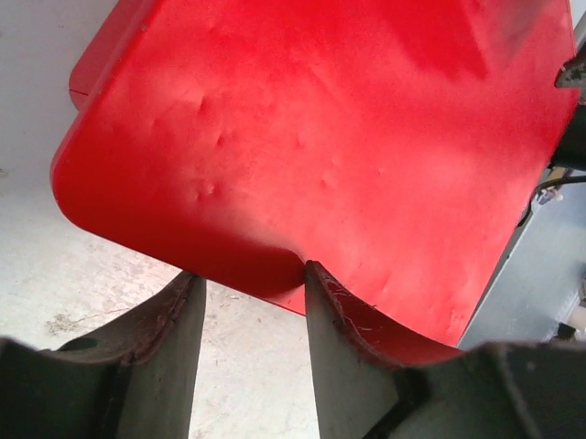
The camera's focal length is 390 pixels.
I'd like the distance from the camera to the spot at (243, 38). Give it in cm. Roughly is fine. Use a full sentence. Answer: The distance from the camera to the spot at (243, 38) is 11 cm.
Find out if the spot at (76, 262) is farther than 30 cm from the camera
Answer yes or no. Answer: no
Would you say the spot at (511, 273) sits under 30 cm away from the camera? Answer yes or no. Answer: no
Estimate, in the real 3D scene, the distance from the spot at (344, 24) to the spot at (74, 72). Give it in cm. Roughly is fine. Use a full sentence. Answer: A straight line from the spot at (344, 24) to the spot at (74, 72) would be 10 cm long.
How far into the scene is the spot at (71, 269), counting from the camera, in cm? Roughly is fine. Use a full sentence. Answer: From the lens, the spot at (71, 269) is about 16 cm away.
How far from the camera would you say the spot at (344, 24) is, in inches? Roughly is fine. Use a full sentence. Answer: Seen from the camera, the spot at (344, 24) lies at a depth of 5 in.
